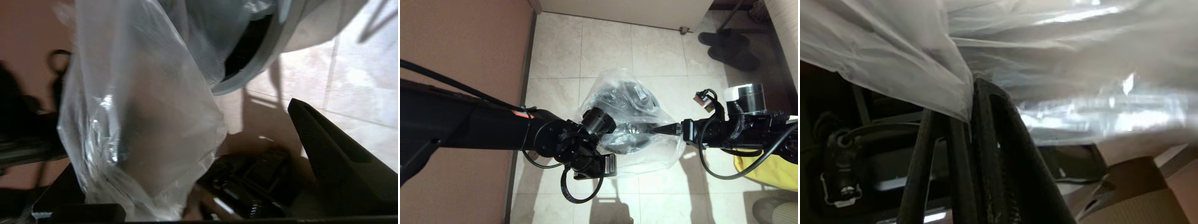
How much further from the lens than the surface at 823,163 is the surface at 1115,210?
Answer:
3.1 ft
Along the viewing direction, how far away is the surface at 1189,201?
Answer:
4.7 ft
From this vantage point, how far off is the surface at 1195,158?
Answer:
4.7 ft
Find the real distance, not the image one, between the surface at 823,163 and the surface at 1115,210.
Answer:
3.5 ft
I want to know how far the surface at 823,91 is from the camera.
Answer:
1.6 ft
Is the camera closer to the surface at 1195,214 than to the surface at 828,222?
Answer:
No
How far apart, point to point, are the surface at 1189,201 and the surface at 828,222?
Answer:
4.1 ft
